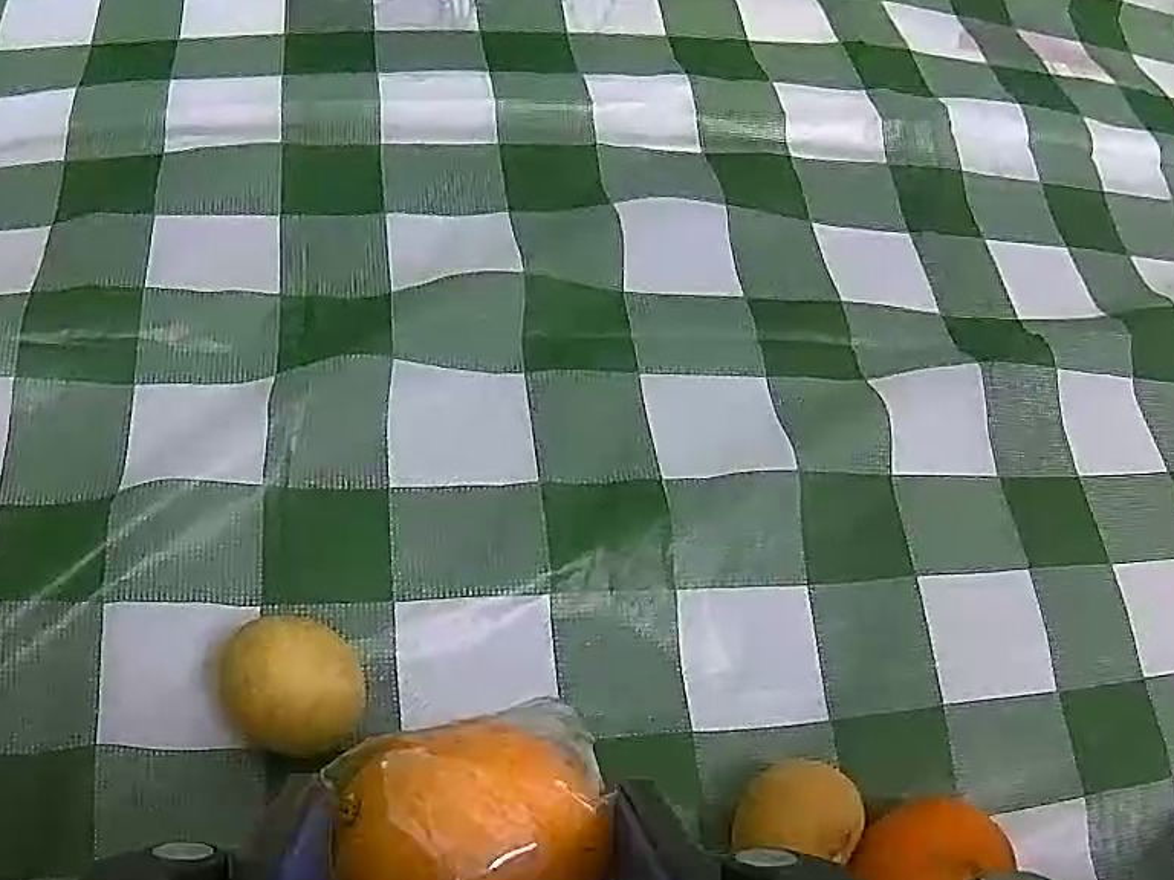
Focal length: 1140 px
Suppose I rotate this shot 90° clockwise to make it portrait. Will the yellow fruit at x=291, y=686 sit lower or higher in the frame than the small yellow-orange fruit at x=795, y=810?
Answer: Higher
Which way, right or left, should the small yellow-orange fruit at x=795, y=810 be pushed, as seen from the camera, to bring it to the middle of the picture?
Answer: Left
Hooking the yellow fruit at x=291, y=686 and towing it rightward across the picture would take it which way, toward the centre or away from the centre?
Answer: Toward the centre
